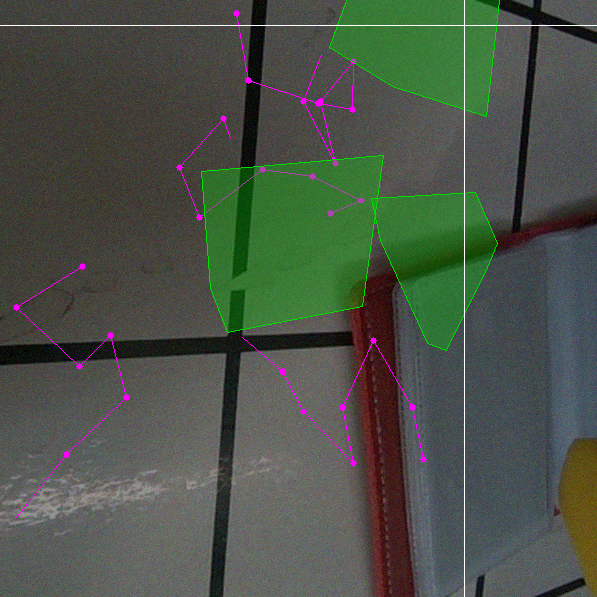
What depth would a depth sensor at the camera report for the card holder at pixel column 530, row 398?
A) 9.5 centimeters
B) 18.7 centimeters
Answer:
B) 18.7 centimeters
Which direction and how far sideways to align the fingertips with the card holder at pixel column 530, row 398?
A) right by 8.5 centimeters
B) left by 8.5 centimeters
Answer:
A) right by 8.5 centimeters
